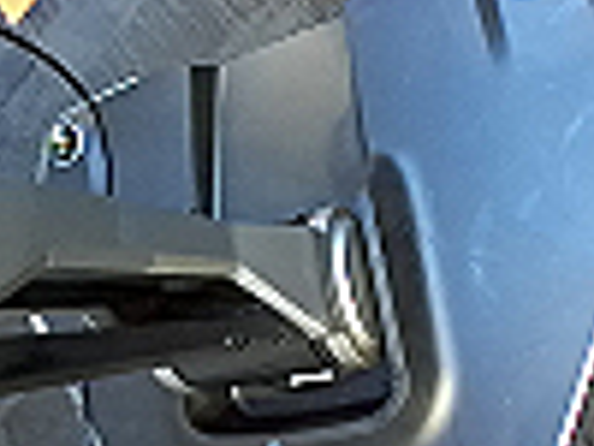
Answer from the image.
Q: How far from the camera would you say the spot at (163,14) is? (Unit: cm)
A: 93.0cm
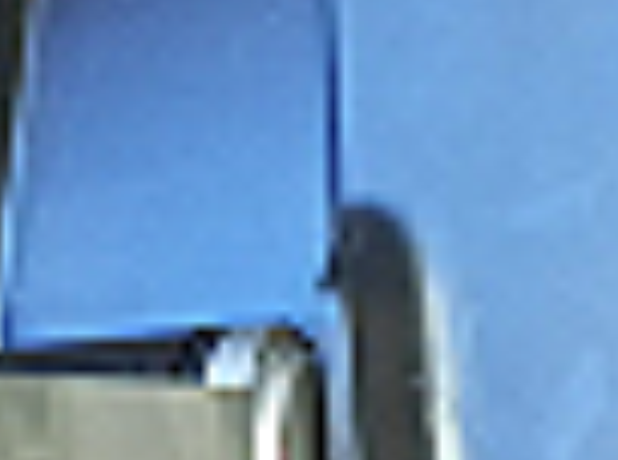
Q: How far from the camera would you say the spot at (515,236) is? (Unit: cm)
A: 42.9cm
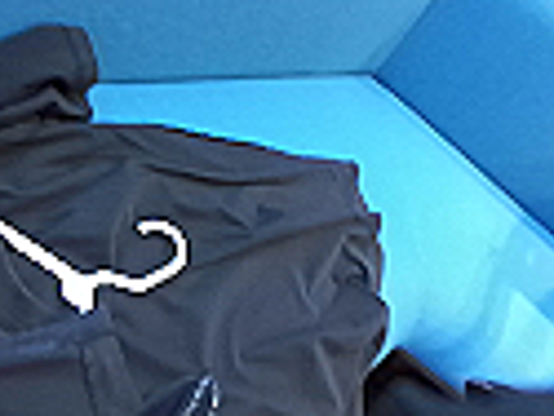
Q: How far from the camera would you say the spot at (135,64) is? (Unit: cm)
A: 58.5cm
